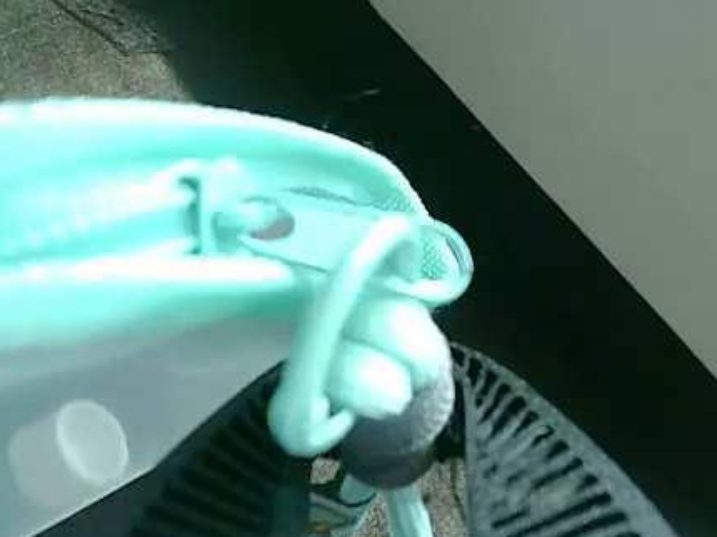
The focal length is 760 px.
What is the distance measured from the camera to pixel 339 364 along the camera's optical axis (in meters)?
0.110

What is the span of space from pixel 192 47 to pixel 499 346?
0.758 ft

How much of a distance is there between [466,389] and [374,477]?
0.061 feet

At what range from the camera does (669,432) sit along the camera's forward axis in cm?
42.7

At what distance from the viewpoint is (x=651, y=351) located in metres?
0.445

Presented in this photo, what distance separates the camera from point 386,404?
0.356 feet

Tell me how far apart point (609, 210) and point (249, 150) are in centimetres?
32.6

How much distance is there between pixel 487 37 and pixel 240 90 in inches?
5.37

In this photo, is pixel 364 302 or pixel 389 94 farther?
pixel 389 94

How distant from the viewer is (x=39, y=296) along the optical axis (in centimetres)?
10.9

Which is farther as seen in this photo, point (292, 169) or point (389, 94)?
point (389, 94)

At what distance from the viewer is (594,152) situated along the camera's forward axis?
393 mm

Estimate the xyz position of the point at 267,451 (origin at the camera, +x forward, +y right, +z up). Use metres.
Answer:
(0.105, -0.012, -0.025)

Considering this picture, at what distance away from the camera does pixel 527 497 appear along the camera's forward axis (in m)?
0.095

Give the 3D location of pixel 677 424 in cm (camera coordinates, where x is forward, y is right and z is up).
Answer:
(43.1, 18.4, -9.0)

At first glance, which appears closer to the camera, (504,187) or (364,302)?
(364,302)

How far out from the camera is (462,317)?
403mm

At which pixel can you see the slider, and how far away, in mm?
[279, 225], 119 mm
